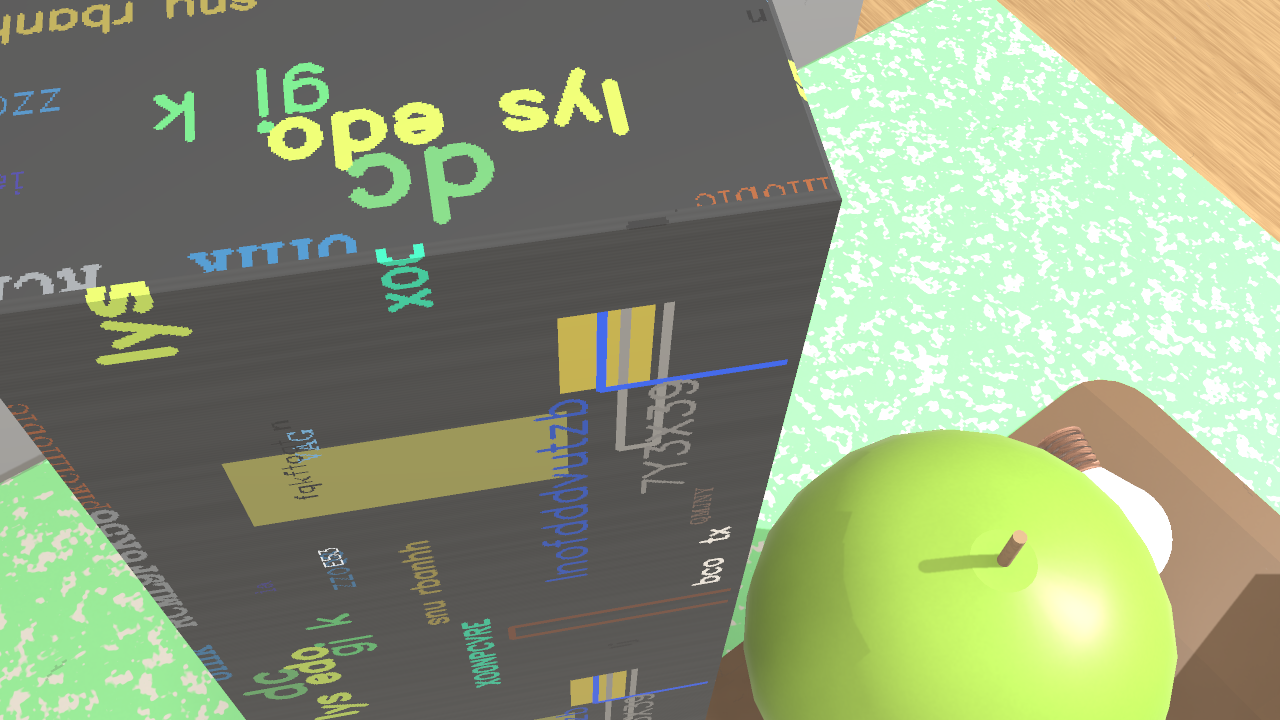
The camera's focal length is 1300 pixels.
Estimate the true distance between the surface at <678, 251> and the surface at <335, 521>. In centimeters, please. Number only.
5.6

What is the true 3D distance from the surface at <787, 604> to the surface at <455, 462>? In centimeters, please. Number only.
11.8

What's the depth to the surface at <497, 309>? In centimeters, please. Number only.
11.7

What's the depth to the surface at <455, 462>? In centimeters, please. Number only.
14.0

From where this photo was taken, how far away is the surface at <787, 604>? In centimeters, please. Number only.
24.3

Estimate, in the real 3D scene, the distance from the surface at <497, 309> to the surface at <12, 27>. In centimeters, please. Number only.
5.2

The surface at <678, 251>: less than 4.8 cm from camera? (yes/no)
no

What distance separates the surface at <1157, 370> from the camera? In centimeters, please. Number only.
34.4

